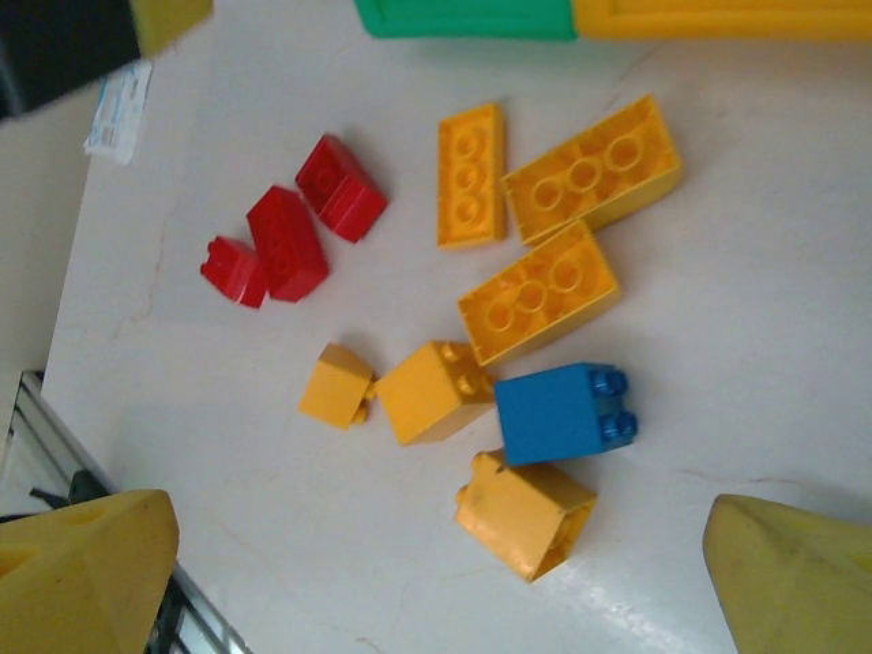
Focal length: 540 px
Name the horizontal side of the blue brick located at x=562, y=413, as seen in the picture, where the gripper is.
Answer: left
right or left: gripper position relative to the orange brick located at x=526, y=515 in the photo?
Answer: left
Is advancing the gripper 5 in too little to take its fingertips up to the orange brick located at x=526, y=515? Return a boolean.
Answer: False
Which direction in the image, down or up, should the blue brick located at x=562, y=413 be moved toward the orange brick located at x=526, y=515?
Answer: down
